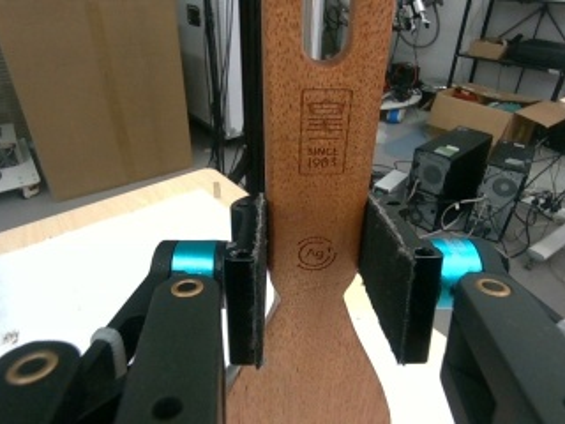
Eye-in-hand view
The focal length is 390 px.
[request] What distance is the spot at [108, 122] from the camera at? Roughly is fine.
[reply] 6 ft
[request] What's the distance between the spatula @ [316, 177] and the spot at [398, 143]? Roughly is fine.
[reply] 9 ft
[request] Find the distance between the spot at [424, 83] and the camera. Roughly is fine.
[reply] 10 ft
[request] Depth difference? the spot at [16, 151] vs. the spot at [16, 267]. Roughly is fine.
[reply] 5 ft
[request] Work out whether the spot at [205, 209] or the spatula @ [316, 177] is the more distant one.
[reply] The spot at [205, 209]
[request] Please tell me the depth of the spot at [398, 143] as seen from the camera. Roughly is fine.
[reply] 8 ft
